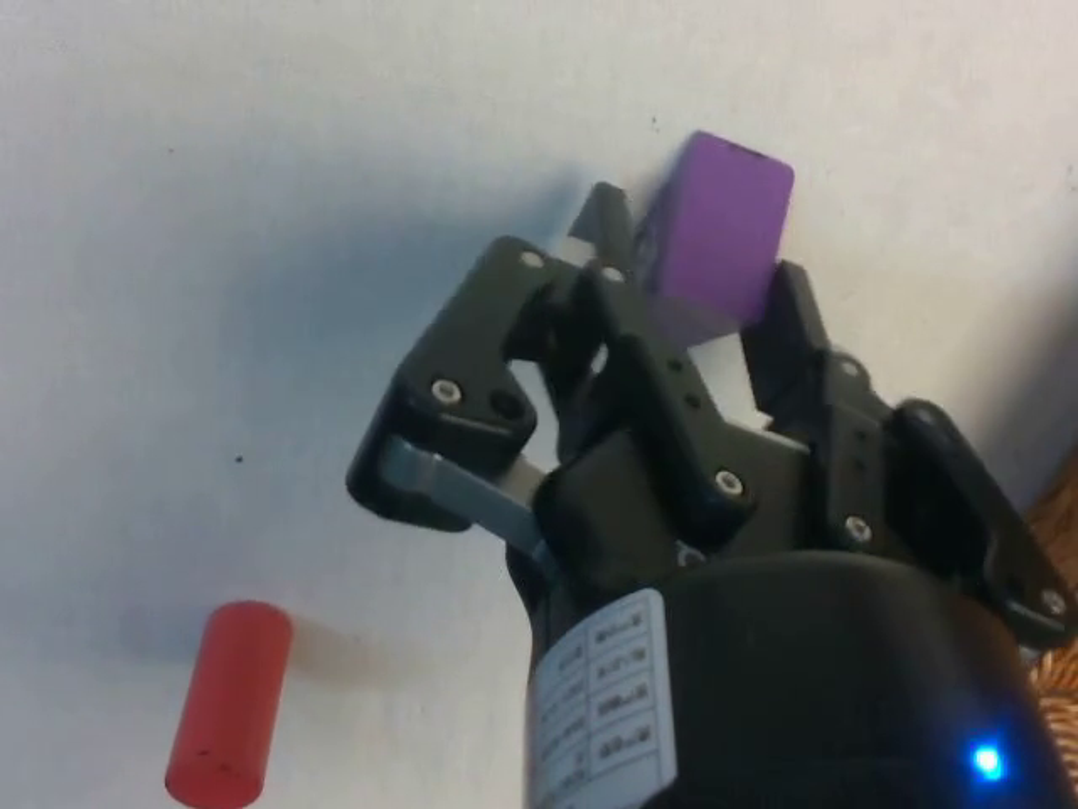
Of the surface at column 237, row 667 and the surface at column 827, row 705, the surface at column 237, row 667 is lower.
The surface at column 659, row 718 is 17.0 centimeters above the table.
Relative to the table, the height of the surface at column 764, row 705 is 17.1 centimeters.
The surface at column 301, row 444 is 0.0 centimeters above the table.
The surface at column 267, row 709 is 3.8 centimeters above the table.
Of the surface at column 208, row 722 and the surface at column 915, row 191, the surface at column 208, row 722 is higher.
